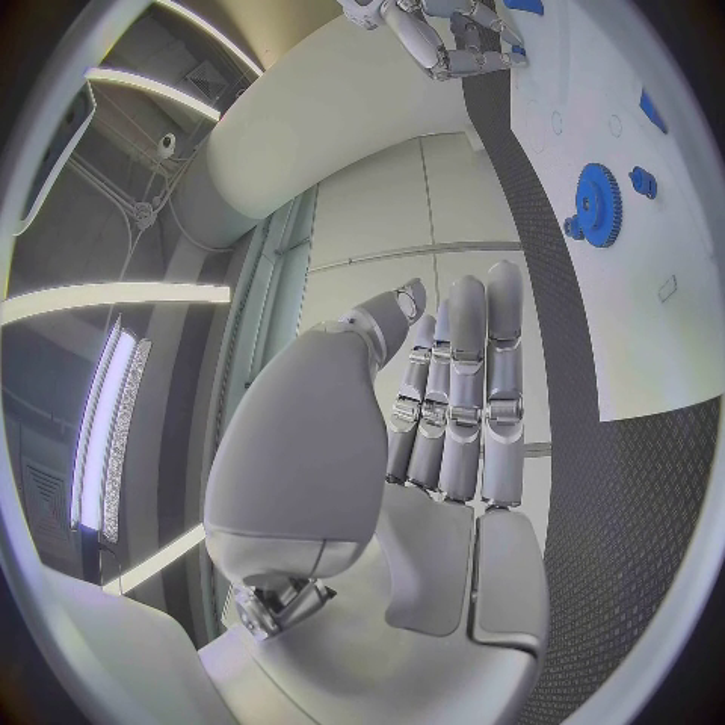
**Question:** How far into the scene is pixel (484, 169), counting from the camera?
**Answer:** roughly 102.4 cm

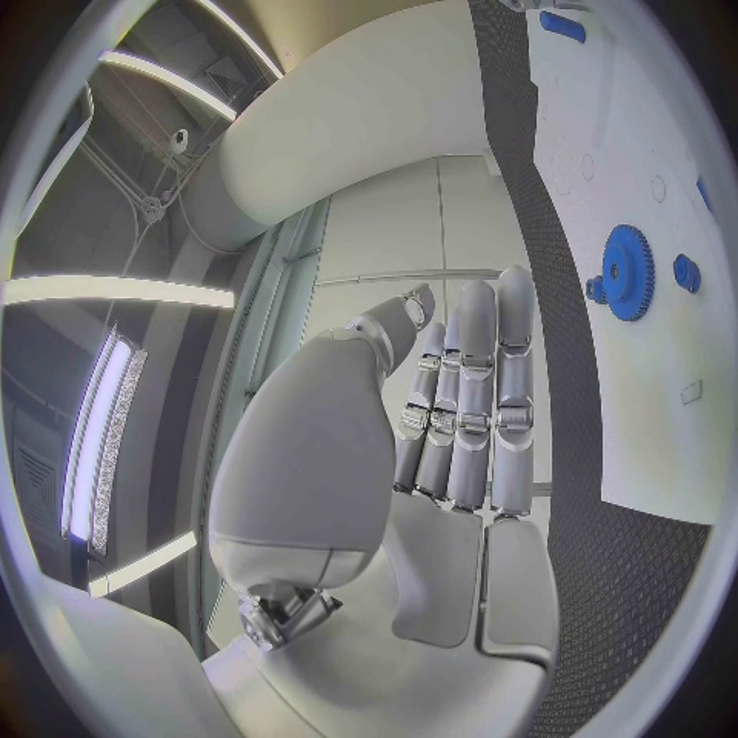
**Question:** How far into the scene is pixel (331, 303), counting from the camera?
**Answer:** roughly 131.3 cm

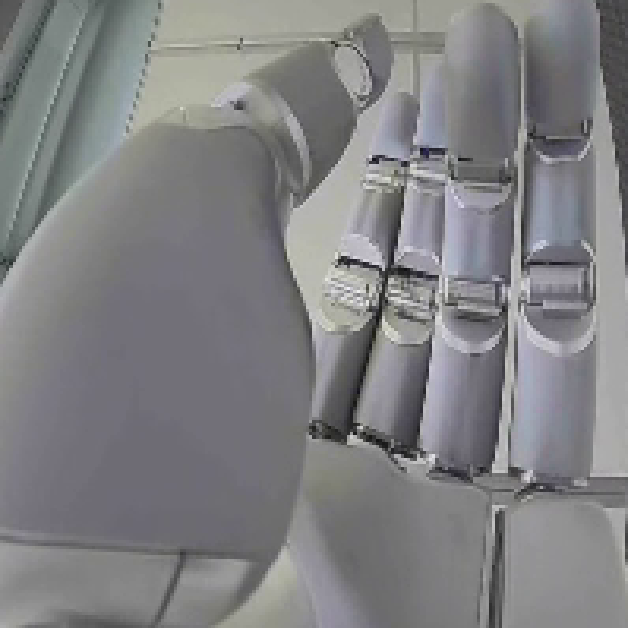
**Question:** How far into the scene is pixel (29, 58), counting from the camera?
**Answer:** roughly 151.2 cm

